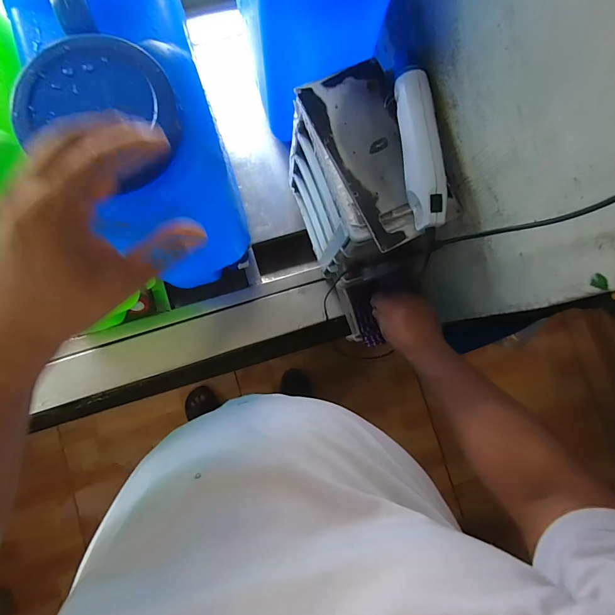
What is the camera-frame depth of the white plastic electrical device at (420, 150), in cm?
46.1
